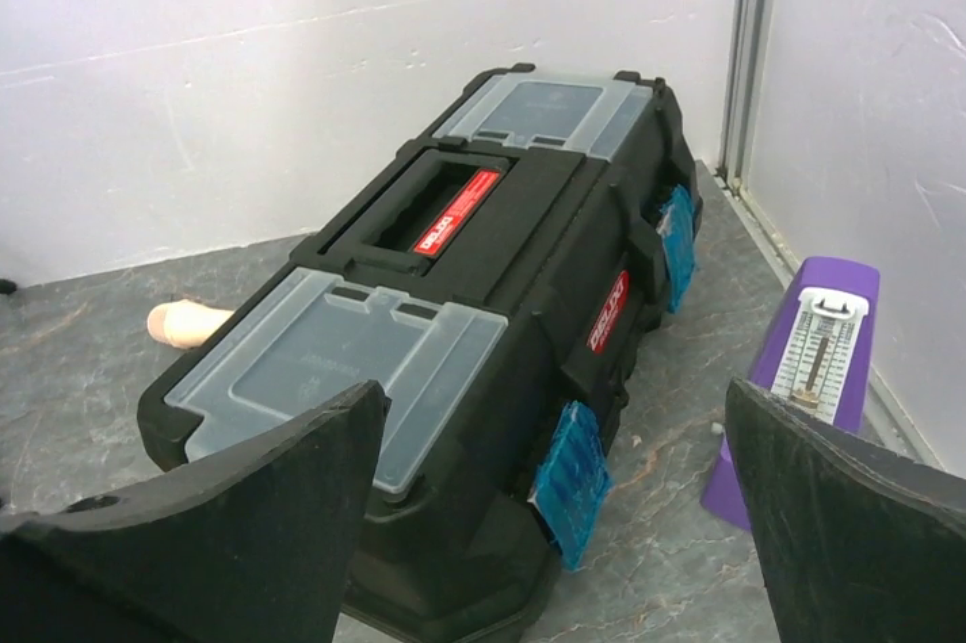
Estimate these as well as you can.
The red label seen at column 458, row 209 is positioned to the gripper's left.
Centering the tool tip on the toolbox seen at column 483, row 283 calls for a sideways translation of 39 mm left.
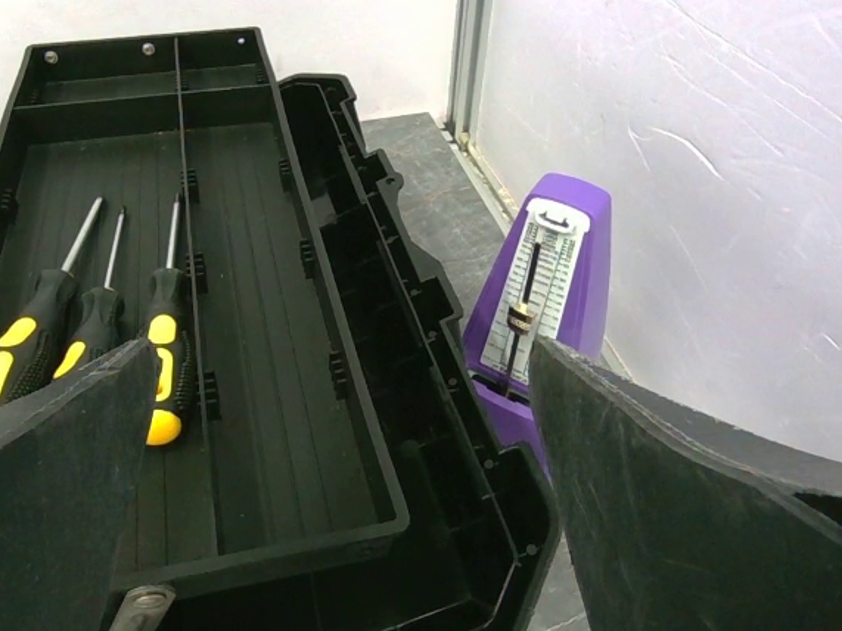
Centering the tool tip on the toolbox seen at column 333, row 494 calls for a sideways translation of 3 mm left.
